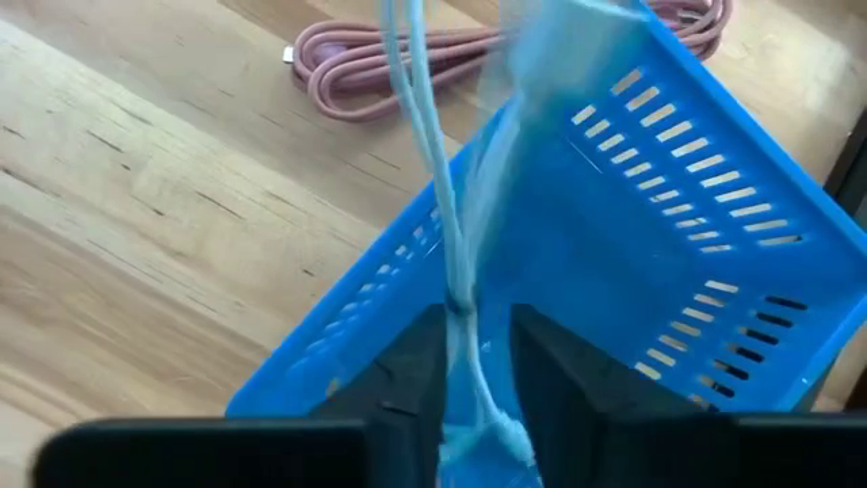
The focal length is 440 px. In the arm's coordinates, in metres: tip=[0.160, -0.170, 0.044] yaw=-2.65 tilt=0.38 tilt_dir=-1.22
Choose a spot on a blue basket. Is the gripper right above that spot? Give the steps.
Blue basket: at (650, 258)
Spot straight below the gripper: (459, 296)
Offset right in the picture ~ 0.075 m
Offset up in the picture ~ 0.014 m
Picture right, in the arm's axes = (cos(yaw), sin(yaw)) = (cos(-2.65), sin(-2.65)) = (-0.882, -0.472)
Picture up, in the arm's axes = (-sin(yaw), cos(yaw)) = (0.472, -0.882)
Move = offset right * picture right + offset up * picture up = 0.075 * (-0.882, -0.472) + 0.014 * (0.472, -0.882) = (-0.060, -0.048) m
Goal = tip + move = (0.160, -0.170) + (-0.060, -0.048) = (0.100, -0.218) m
Length of the move = sqrt((-0.060)**2 + (-0.048)**2) = 0.077 m
Lined up (within 0.02 m)? 0.077 >= 0.02, so no
